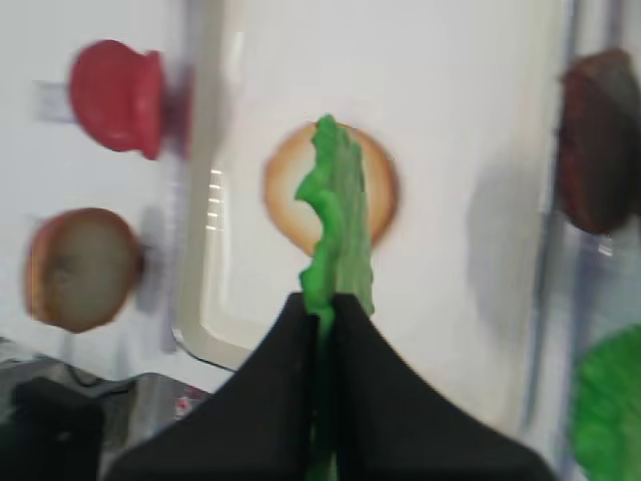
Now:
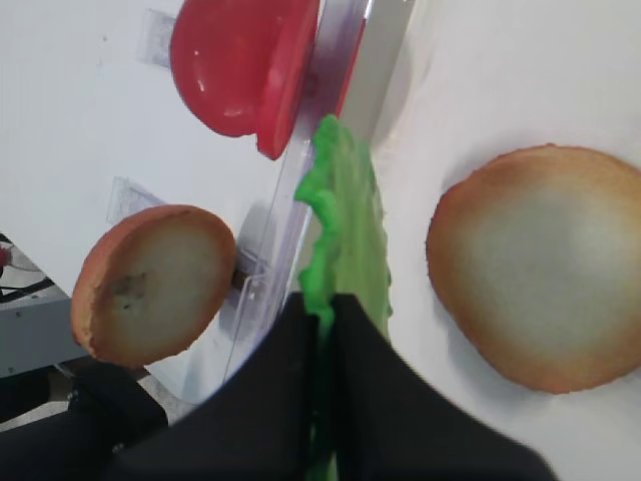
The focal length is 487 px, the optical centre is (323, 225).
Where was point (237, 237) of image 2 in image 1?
[140, 233]
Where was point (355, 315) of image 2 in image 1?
on the gripper
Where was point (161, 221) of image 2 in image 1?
[79, 219]
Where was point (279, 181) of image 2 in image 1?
[160, 185]
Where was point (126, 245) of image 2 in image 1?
[57, 235]
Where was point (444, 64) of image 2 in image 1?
[248, 87]
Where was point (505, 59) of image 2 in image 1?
[280, 78]
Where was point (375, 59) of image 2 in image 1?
[206, 90]
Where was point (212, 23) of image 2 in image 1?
[95, 80]
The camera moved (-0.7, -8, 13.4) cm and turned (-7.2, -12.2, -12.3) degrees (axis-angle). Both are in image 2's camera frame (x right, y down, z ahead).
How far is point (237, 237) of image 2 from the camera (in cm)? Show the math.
In image 1: (140, 233)
Lens distortion: small
Corrected for the turn = (140, 233) rotated by (7.2, 12.2, 12.3) degrees = (258, 146)
Shift in y = 146 − 237 = -91 px
Pixels from centre = 146 − 225 = -79 px
Depth = (focal length × move down − pixels from centre × move ahead) / shift = (487 × (-8) − (-79) × 13.4) / (-91) = (-3896 − (-1058.6)) / (-91) = -2837.4 / (-91) = 31.2 cm
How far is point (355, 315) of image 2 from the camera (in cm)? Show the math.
In image 1: it moves with the camera, so can't triangulate
Estimated depth ≈ 10.4 cm
